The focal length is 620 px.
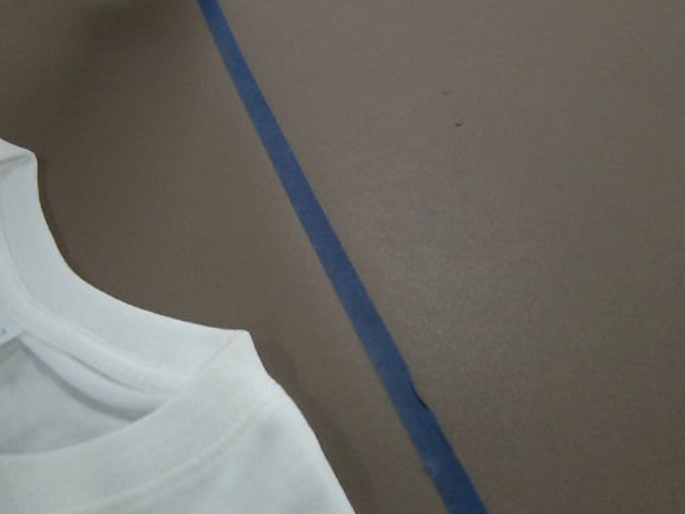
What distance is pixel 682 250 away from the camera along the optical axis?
22.1cm

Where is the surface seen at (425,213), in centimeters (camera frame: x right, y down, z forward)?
(3.1, -1.6, 24.0)

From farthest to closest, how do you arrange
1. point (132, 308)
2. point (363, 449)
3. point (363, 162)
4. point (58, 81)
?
point (58, 81)
point (363, 162)
point (132, 308)
point (363, 449)

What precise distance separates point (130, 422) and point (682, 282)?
188 mm

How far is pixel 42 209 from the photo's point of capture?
0.848ft

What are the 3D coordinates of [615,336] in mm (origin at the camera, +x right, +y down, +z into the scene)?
(87, 25, 204)

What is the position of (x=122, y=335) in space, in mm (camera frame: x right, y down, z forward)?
(-78, 28, 217)

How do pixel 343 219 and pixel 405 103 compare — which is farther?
pixel 405 103

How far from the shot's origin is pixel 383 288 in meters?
0.22

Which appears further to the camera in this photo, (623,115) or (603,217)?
(623,115)

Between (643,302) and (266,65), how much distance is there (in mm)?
197

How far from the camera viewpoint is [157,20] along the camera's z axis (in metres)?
0.33

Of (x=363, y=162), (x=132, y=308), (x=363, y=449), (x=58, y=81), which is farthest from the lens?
(x=58, y=81)

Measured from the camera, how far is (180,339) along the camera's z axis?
21.3cm

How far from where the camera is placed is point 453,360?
203 millimetres

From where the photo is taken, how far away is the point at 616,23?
0.976 ft

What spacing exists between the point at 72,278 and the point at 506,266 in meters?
0.16

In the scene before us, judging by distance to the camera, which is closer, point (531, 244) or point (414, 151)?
point (531, 244)

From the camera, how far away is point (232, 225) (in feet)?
0.80

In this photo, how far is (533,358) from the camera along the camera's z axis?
7.92 inches

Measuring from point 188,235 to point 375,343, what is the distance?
8.8 centimetres

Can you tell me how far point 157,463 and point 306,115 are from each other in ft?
0.53
